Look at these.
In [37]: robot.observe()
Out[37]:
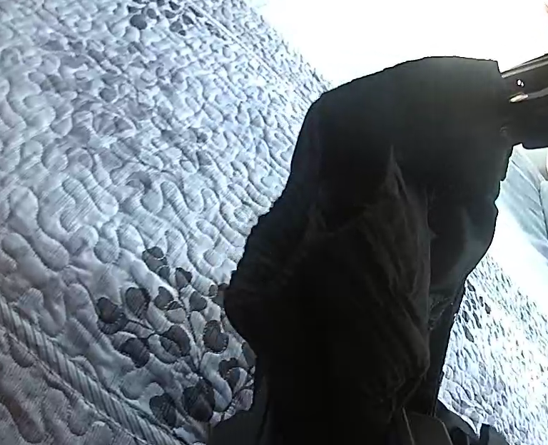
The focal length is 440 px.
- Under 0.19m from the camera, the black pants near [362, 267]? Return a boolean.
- true
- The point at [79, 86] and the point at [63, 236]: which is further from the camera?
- the point at [79, 86]
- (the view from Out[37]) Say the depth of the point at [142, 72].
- 0.419m
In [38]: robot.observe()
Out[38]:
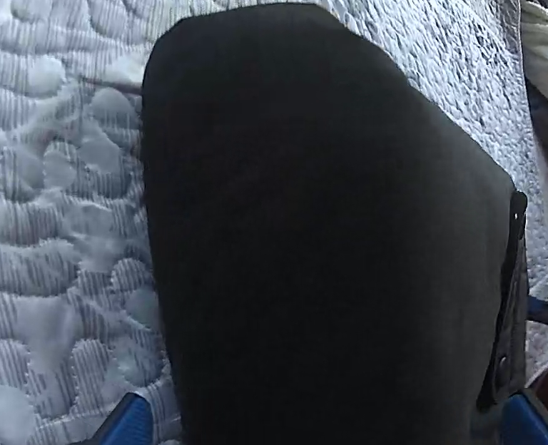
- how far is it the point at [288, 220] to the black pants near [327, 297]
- 0.025m
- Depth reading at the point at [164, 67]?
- 0.142m
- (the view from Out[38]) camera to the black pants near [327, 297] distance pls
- 0.122m
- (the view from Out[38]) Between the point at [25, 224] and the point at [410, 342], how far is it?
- 0.121m
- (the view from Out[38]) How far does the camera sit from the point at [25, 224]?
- 0.119m
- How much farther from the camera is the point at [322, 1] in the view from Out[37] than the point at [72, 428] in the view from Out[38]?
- 0.814m
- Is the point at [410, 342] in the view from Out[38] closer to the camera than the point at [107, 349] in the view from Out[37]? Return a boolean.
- true
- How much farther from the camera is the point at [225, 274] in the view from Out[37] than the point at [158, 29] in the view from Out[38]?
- 0.177m
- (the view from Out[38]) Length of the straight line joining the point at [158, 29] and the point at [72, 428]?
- 0.157m
